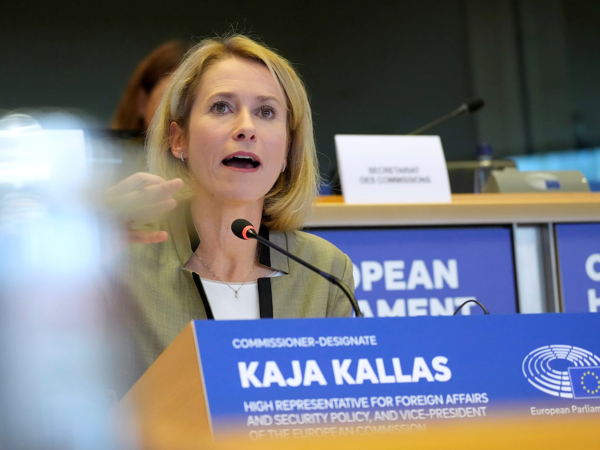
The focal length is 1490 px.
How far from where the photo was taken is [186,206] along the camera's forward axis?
307 cm

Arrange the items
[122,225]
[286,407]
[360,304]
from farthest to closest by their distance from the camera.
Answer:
1. [360,304]
2. [122,225]
3. [286,407]

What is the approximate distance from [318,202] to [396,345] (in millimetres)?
2765

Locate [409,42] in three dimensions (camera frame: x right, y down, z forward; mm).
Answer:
(833, -1385, 11314)

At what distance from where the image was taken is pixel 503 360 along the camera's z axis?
1.74 m

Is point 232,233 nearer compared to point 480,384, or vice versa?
point 480,384

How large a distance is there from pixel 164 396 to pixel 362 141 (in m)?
3.17

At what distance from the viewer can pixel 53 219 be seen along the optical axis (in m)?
2.00

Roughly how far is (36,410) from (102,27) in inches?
340

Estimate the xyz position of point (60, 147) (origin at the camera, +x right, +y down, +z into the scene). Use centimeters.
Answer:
(-44, -14, 271)

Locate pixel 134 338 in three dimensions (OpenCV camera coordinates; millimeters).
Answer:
(-295, 202, 2646)

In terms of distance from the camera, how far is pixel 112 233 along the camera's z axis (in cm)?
207

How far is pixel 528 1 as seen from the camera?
1139 centimetres

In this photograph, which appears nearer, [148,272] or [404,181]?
[148,272]

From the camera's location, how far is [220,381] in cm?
150

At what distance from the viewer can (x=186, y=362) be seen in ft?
5.05

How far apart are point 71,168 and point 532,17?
9319 mm

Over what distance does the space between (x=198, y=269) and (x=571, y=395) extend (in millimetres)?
1285

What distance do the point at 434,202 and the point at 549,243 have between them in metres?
0.45

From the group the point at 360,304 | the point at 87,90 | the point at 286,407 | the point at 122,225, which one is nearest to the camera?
the point at 286,407

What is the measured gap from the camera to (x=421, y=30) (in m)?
11.4

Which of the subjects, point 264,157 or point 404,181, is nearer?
point 264,157

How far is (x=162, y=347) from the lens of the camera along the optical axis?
103 inches
